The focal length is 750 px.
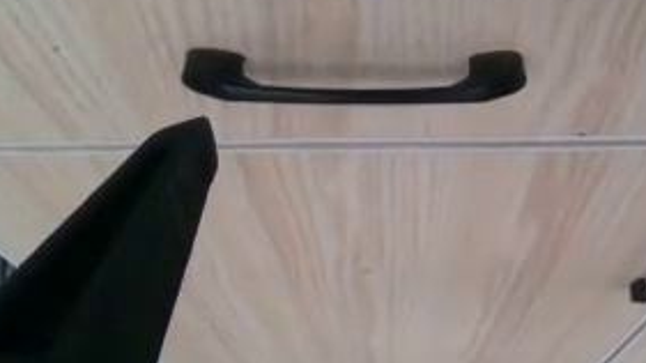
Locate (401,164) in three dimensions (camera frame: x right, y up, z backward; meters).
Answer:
(0.039, 0.009, -0.377)

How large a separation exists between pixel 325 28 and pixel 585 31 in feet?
0.321

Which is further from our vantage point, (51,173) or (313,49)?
(51,173)

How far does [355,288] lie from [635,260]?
193 mm

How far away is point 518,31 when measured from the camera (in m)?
0.281

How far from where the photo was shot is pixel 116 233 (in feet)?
0.343

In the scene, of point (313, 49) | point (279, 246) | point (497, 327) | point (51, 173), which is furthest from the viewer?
point (497, 327)

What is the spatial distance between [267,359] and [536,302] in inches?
10.45

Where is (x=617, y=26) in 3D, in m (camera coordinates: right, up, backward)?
(0.111, 0.059, -0.274)

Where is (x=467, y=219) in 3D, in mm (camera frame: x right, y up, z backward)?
(83, -21, -433)

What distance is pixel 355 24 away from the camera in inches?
11.13

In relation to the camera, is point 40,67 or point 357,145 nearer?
point 40,67

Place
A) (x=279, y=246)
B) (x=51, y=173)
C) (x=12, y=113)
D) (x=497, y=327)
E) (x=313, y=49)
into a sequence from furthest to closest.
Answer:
(x=497, y=327), (x=279, y=246), (x=51, y=173), (x=12, y=113), (x=313, y=49)

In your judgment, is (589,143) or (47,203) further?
(47,203)

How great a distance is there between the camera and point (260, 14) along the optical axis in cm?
28.2

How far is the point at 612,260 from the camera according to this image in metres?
0.487

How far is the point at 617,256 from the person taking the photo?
0.482 meters

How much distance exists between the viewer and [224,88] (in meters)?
0.301

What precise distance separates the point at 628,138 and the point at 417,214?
0.129 metres

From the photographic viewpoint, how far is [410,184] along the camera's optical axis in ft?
1.297

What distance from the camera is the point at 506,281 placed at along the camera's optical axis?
1.724 ft

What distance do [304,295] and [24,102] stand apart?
0.870ft

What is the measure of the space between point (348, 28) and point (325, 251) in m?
0.219
